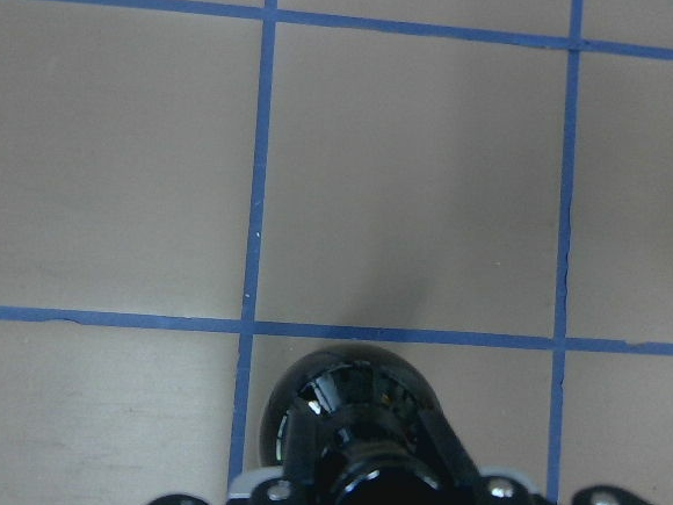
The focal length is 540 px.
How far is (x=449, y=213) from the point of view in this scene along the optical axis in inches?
16.37

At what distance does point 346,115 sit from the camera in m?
0.412

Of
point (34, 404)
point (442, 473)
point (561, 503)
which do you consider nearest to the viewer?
point (442, 473)

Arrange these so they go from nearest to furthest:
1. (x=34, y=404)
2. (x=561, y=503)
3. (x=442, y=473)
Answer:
1. (x=442, y=473)
2. (x=34, y=404)
3. (x=561, y=503)

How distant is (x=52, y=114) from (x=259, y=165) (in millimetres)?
156

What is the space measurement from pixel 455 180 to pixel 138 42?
10.33 inches

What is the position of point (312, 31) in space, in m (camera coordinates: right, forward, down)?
(-0.018, 0.413, -0.170)

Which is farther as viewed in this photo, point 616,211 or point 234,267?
point 616,211

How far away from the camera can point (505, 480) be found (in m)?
0.118

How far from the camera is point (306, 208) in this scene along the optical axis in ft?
1.332

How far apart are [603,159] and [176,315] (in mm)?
353

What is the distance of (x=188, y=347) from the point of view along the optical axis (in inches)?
15.49

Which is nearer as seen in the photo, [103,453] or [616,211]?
[103,453]

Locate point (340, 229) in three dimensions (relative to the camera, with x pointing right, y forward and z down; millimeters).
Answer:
(3, 408, -18)

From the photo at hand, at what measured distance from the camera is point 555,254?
42.2 centimetres

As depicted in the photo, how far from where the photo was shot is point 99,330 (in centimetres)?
38.8

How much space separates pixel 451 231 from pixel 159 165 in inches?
8.93

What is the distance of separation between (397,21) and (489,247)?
19.1 cm

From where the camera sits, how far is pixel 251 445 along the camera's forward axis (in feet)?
1.292

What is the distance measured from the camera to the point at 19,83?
391mm

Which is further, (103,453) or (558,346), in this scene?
(558,346)

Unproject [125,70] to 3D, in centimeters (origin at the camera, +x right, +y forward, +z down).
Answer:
(-15.8, 39.9, -13.7)

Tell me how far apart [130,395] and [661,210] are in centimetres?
43.4
